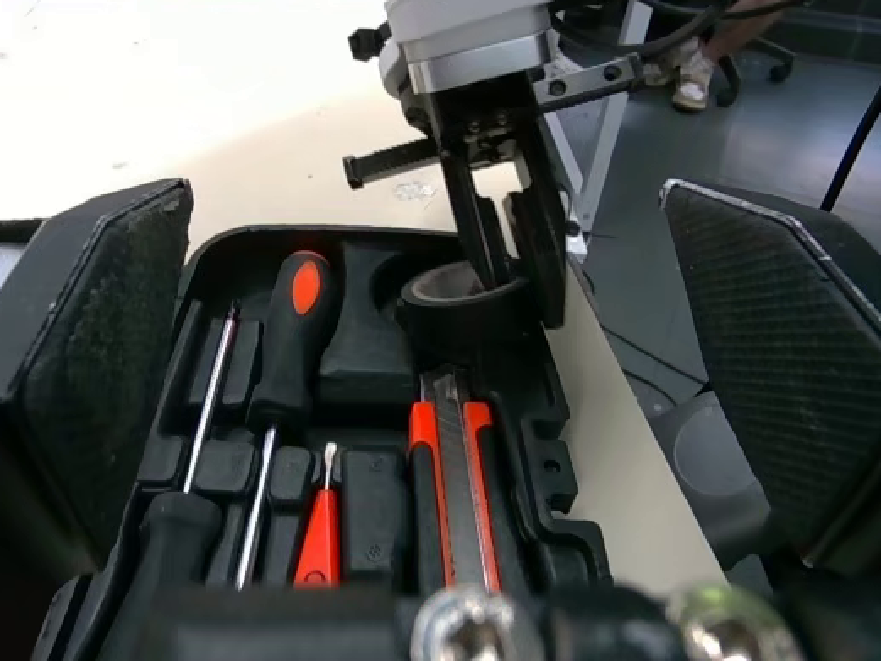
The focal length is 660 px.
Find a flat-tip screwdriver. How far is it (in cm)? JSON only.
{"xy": [301, 315], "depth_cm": 26.3}
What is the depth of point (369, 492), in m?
0.22
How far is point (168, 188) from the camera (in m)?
0.09
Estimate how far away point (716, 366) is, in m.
0.09
